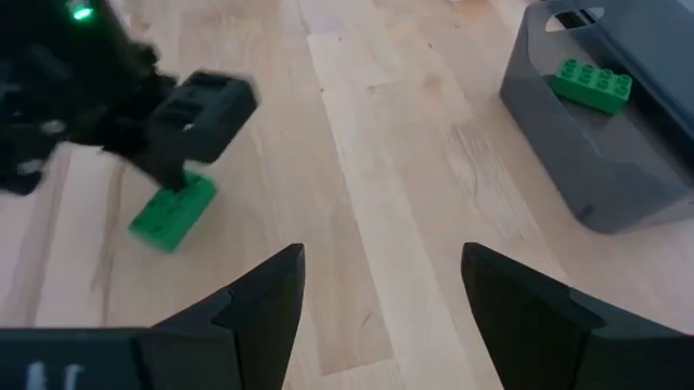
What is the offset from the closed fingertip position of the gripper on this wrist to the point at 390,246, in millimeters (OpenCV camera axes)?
(23, 19, 157)

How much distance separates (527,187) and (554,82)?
0.389 ft

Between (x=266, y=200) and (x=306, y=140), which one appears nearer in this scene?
(x=266, y=200)

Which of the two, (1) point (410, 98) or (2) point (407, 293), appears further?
(1) point (410, 98)

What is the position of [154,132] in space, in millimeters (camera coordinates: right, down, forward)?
(-109, -37, 198)

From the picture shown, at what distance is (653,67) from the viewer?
12.55 inches

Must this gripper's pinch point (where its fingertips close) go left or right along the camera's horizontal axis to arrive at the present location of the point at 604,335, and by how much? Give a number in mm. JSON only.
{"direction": "right", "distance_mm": 30}

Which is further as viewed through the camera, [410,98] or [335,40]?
[335,40]

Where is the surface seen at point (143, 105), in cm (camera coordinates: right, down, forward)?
(-11.8, -5.3, 20.2)

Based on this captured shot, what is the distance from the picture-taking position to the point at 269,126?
326 millimetres

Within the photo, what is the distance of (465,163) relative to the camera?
307 millimetres

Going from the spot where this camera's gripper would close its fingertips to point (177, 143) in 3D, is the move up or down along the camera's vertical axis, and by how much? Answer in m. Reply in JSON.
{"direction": "up", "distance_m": 0.049}

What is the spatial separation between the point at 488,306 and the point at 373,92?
0.293m

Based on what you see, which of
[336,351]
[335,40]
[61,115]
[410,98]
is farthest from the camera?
[335,40]

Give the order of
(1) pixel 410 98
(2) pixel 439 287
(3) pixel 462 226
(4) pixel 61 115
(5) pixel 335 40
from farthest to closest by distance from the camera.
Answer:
(5) pixel 335 40
(1) pixel 410 98
(3) pixel 462 226
(2) pixel 439 287
(4) pixel 61 115

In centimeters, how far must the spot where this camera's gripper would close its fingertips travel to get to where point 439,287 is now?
15.9

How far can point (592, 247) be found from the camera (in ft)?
0.877

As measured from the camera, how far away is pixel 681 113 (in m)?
0.305

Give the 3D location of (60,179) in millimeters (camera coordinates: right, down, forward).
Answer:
(-243, -16, 294)

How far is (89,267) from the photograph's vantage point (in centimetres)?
25.6

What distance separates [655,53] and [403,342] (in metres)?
0.341

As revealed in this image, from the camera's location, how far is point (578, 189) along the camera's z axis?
26.8 centimetres

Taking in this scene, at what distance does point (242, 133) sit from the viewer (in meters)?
0.322

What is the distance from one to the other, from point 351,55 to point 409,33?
0.078m

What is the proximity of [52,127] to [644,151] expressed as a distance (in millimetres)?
436

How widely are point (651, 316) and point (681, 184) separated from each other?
13.1 centimetres

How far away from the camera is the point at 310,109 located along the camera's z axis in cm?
33.7
